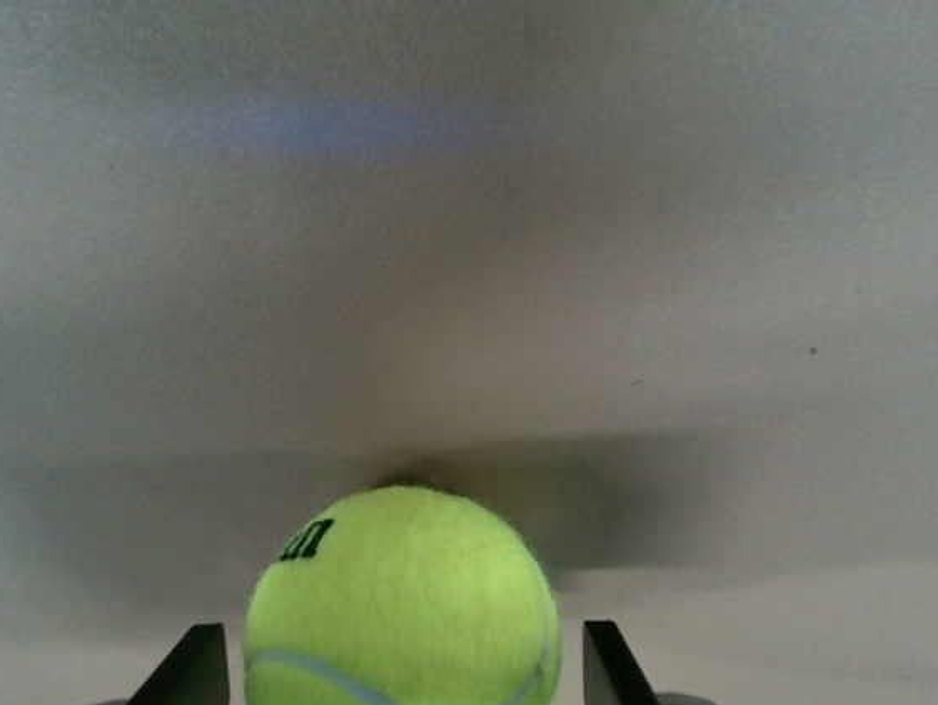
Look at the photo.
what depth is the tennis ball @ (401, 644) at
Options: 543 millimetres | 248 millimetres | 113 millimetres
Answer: 113 millimetres
